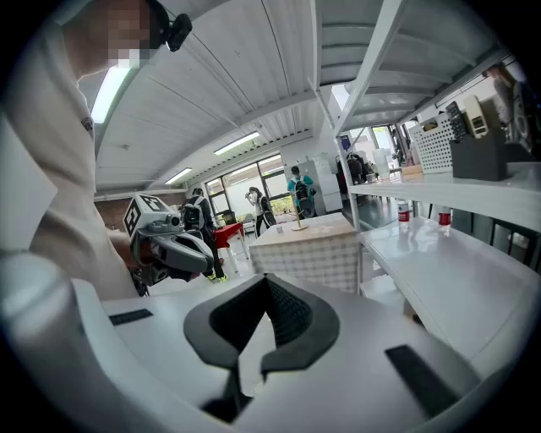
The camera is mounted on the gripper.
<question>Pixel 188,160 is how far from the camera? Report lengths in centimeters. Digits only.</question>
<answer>352.6</answer>
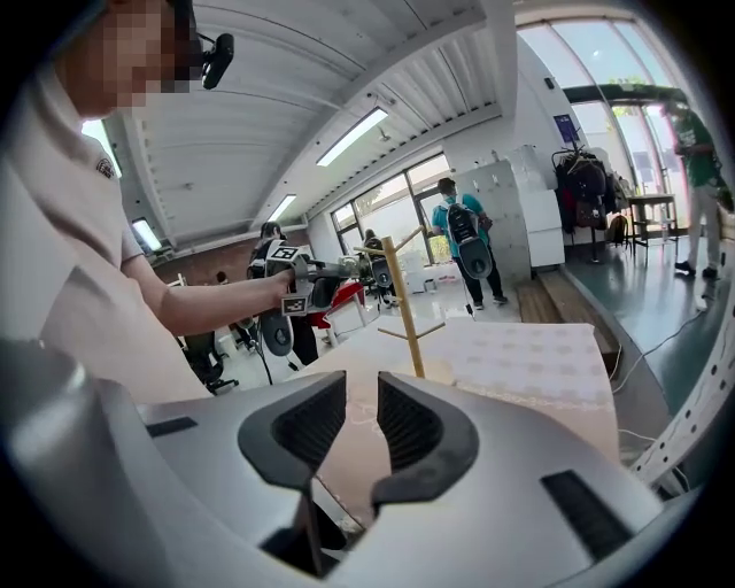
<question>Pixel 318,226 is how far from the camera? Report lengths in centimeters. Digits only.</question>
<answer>532.8</answer>
